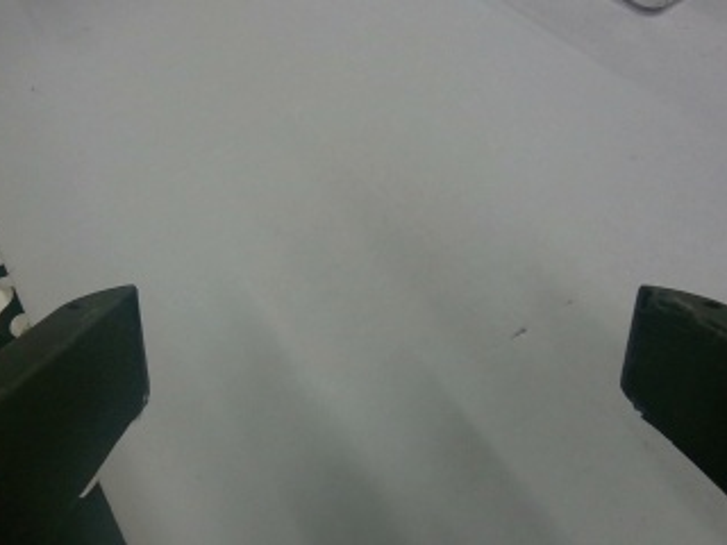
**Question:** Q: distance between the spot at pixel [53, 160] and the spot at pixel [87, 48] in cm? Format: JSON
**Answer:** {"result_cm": 6.6}

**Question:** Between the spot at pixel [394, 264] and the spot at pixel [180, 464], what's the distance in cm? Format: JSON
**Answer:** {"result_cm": 8.5}

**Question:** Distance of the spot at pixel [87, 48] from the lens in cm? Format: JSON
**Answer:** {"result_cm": 21.7}

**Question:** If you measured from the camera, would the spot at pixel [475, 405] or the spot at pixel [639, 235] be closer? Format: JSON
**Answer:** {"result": "spot at pixel [475, 405]"}

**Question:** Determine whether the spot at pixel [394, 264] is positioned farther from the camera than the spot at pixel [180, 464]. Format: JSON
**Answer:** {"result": true}

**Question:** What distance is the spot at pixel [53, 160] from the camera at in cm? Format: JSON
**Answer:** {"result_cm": 18.5}

